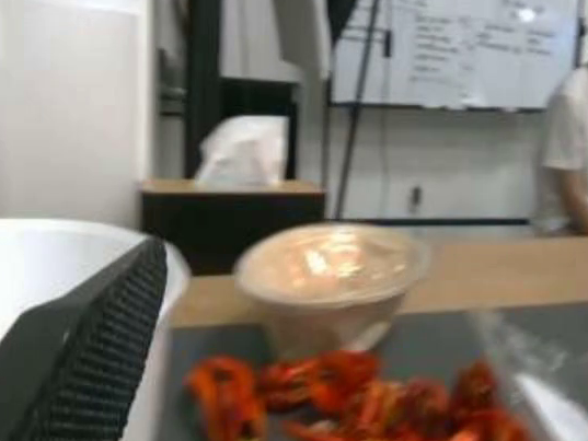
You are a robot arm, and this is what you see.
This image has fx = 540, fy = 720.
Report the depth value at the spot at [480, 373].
0.40 m
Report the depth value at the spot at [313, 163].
2.77 m
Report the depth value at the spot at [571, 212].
1.88 m
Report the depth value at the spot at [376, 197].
2.93 m
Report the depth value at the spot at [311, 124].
2.73 m
